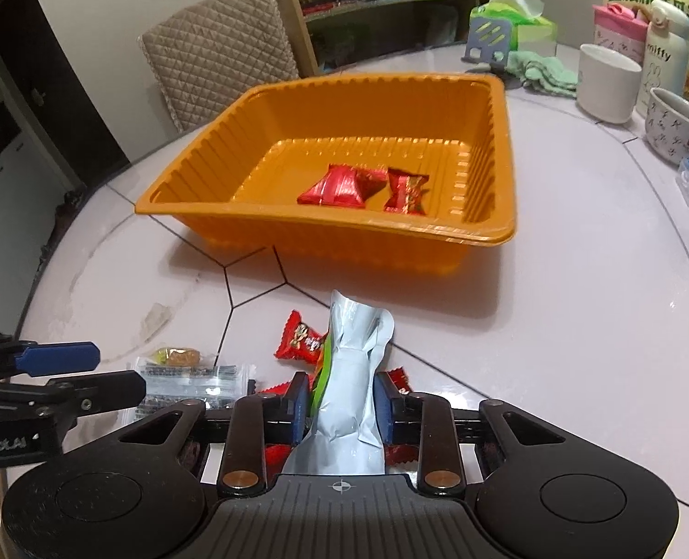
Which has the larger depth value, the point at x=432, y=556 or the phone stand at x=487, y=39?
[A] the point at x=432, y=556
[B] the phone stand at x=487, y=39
[B]
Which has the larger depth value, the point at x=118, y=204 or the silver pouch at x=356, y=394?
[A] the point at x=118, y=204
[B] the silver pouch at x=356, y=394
[A]
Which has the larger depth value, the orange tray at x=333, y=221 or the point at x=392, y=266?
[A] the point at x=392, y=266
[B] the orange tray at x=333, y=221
[A]
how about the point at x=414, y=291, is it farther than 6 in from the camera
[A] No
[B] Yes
[B]
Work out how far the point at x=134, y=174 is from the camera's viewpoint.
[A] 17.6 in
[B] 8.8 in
[A]
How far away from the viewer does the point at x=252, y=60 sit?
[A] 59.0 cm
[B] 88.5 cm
[B]
